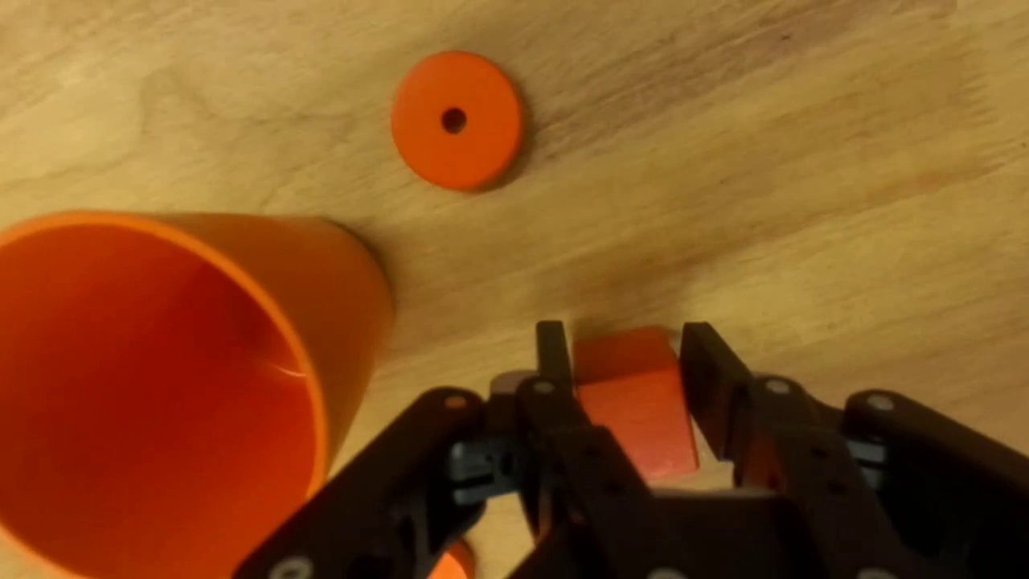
With x increasing rightward in the image, would sorting the list [the orange disc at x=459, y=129, the orange-red block at x=627, y=363] by ascending x leave it unchanged? Yes
If the image were rotated 180 degrees, which side of the orange-red block at x=627, y=363 would the orange disc be on, left or right? Right
